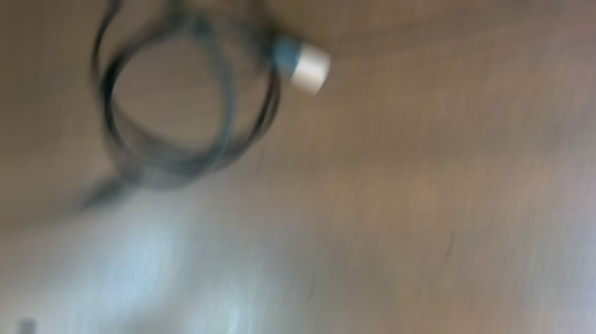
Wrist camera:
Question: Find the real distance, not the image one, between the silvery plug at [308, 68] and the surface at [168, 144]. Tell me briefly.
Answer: roughly 125 millimeters

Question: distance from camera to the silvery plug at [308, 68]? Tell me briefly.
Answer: Estimated at 275 millimeters.

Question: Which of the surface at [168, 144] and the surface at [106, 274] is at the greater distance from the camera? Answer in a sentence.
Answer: My answer is the surface at [106, 274].

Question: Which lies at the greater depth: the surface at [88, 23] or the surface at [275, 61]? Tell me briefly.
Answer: Probably the surface at [88, 23].

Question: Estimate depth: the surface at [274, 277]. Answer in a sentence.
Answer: Its depth is about 336 millimeters.

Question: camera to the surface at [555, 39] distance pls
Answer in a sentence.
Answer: The camera is 226 millimeters from the surface at [555, 39].

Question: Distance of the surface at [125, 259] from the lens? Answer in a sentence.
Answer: I'd estimate 395 millimeters.

